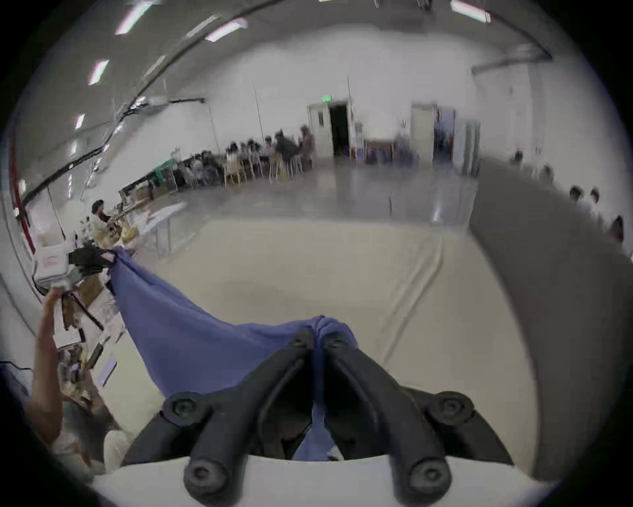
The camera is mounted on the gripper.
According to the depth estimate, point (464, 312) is 57.4 centimetres from the camera.
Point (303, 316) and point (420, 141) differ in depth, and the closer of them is point (303, 316).
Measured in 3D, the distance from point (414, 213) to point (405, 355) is 257.5 centimetres.
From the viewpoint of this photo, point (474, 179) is 434.4 centimetres away.
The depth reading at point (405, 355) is 49.9 centimetres.
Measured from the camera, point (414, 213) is 256.8 centimetres away.
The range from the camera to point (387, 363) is 48.9 centimetres.
